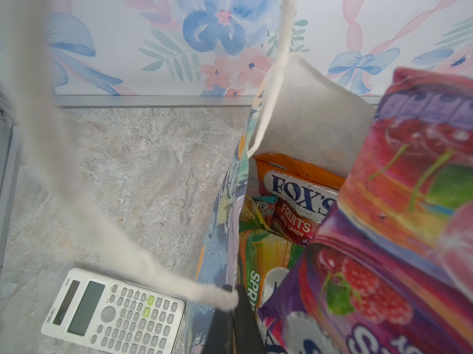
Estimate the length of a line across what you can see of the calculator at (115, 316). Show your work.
Real size: about 16.8 cm
Opposite edges: (55, 299), (177, 334)
Size in pixels = sqrt((177 - 55)^2 + (334 - 299)^2) = 127 px
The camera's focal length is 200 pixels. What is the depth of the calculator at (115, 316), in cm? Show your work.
Distance from the camera = focal length * real size / size in pixels = 200 * 16.8 / 127 = 26.5 cm
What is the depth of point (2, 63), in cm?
31.2
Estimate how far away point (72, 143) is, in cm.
34.0
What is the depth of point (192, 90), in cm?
41.5
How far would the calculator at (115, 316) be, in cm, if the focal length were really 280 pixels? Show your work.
Distance from the camera = focal length * real size / size in pixels = 280 * 16.8 / 127 = 37.0 cm
